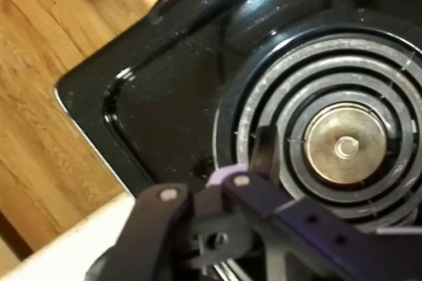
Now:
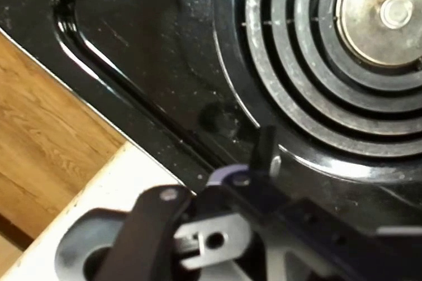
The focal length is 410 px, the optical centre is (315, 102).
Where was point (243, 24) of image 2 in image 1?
[236, 133]
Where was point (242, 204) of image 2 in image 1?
on the gripper
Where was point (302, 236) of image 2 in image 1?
on the gripper
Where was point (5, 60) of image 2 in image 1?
[30, 57]
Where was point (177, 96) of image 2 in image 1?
[177, 174]
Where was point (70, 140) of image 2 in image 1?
[71, 141]
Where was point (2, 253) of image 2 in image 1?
out of view
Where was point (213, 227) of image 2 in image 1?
moved
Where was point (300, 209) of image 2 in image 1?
on the gripper
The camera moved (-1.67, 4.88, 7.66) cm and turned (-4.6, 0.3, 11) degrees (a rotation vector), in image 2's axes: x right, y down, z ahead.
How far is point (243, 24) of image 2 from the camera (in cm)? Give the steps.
In image 1: (236, 133)
Lens distortion: small
Without the rotation = (236, 133) rotated by (4.6, -0.3, -11) degrees = (238, 115)
Disparity in y = 115 - 24 = 91 px
Pixels from centre = 115 - 102 = 13 px
Depth = (focal length × move down - pixels from centre × move ahead) / disparity = (410 × 4.88 - 13 × 7.66) / 91 = (2000.8 - 99.58) / 91 = 1901.22 / 91 = 20.9 cm
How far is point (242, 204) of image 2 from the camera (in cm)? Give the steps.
In image 1: it moves with the camera, so can't triangulate
Depth ≈ 10.5 cm
